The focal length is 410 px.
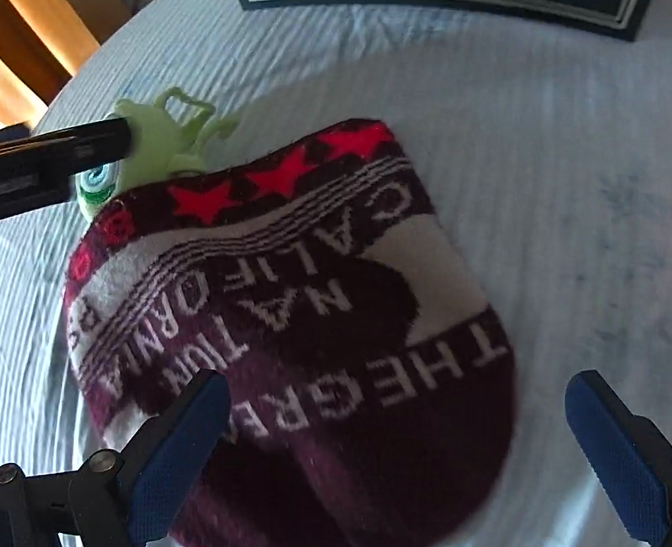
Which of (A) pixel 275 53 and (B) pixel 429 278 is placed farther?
(A) pixel 275 53

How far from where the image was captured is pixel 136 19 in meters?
0.283

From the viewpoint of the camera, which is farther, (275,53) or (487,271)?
(275,53)

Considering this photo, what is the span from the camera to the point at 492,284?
15.4cm

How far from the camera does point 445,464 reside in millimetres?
123

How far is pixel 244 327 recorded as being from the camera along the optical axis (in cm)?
14.0

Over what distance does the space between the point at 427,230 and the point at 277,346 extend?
0.232 ft

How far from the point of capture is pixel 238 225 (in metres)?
0.162

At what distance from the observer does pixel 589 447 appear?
82 millimetres

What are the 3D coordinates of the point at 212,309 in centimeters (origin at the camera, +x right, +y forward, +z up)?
(-4.5, 14.2, -1.3)

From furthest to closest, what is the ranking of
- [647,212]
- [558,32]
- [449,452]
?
[558,32] → [647,212] → [449,452]

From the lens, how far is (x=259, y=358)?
13.6 centimetres

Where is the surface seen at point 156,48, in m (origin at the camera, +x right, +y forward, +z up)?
(-0.145, 0.255, 0.167)

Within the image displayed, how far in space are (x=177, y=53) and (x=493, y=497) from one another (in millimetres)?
319

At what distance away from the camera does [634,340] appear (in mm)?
133

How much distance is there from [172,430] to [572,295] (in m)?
0.150

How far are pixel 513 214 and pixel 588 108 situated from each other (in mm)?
80

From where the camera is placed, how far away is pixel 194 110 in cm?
21.7

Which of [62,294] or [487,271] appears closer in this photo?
[487,271]

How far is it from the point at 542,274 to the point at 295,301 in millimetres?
99

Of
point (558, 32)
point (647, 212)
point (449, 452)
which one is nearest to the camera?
point (449, 452)

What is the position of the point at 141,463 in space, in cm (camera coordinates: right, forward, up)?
(-4.1, 7.0, -3.9)

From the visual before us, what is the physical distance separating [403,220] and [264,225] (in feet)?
0.182
